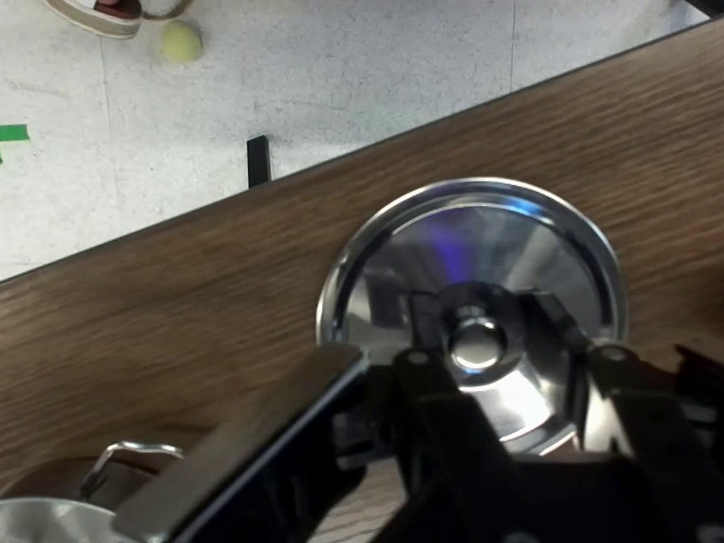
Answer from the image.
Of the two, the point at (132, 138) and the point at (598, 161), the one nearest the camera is the point at (598, 161).
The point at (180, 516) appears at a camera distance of 7.9 centimeters.
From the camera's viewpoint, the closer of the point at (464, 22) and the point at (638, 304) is the point at (638, 304).
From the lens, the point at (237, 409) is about 18.8 centimeters away.
